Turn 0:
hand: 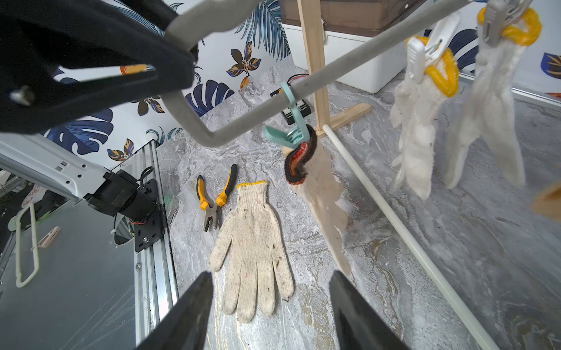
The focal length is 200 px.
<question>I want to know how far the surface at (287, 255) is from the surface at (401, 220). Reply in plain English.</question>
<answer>A straight line from the surface at (287, 255) to the surface at (401, 220) would be 19.5 centimeters long.</answer>
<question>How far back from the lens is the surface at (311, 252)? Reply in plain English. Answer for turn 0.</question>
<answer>The surface at (311, 252) sits 33.3 centimeters from the camera.</answer>
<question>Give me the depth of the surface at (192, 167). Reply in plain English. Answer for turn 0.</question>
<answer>Along the camera's viewing axis, the surface at (192, 167) is 56.8 centimeters out.</answer>
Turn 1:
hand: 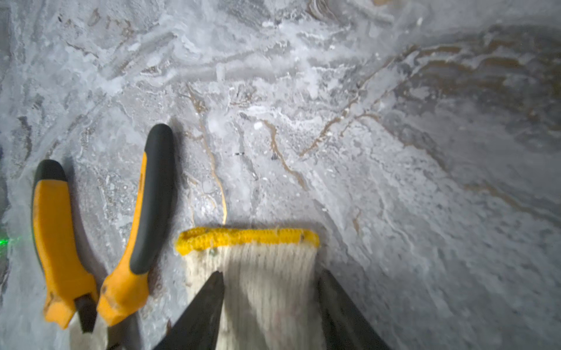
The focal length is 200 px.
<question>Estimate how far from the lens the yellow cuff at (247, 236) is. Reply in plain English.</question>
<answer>Measured from the camera, the yellow cuff at (247, 236) is 9.7 centimeters away.</answer>
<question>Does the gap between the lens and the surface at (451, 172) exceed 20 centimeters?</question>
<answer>no</answer>
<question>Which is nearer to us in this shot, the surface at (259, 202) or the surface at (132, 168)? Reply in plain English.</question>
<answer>The surface at (259, 202) and the surface at (132, 168) differ in depth, and the closer of them is the surface at (259, 202).</answer>
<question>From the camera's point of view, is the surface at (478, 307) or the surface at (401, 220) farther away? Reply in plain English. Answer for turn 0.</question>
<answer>Of the pair the surface at (401, 220) and the surface at (478, 307), the one farther out is the surface at (401, 220).</answer>
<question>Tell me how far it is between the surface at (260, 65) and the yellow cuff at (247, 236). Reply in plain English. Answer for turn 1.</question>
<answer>distance from the surface at (260, 65) to the yellow cuff at (247, 236) is roughly 9.5 centimeters</answer>
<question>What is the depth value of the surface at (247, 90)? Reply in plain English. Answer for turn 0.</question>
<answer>The distance between the lens and the surface at (247, 90) is 69.0 centimeters.</answer>
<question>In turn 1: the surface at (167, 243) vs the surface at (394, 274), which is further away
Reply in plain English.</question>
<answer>Seen from the camera, of the surface at (167, 243) and the surface at (394, 274) the further one is the surface at (167, 243).</answer>
